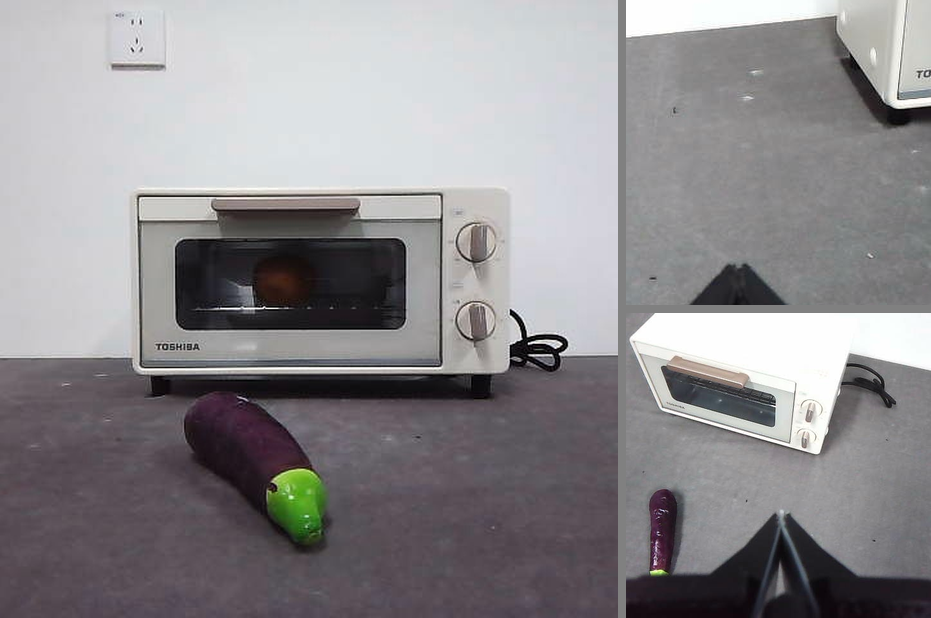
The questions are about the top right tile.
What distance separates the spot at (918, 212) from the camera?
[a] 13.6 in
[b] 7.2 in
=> a
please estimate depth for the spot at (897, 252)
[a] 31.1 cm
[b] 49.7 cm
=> a
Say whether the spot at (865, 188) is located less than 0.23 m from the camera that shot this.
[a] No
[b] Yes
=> a
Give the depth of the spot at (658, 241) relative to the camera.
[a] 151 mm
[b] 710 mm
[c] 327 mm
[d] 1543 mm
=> c
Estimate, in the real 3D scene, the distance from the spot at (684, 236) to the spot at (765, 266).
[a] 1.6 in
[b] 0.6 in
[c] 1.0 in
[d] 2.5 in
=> d
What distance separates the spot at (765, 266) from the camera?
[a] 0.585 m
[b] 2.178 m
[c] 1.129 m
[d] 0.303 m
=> d
